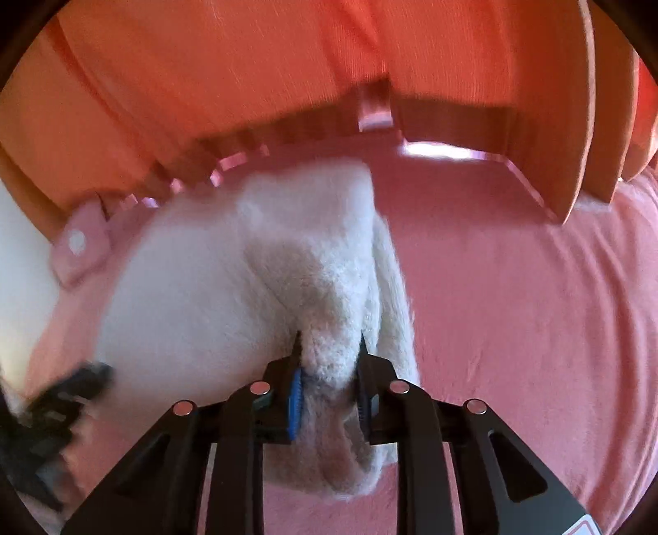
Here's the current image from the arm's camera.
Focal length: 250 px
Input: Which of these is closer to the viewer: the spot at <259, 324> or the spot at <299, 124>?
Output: the spot at <259, 324>
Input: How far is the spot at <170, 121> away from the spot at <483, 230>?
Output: 39.8 cm
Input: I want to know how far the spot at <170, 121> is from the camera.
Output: 25.4 cm
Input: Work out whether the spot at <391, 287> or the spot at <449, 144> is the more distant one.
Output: the spot at <449, 144>
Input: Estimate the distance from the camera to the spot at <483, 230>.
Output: 18.1 cm
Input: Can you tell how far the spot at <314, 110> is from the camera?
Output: 27.4 cm
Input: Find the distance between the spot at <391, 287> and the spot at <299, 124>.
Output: 25.9 cm
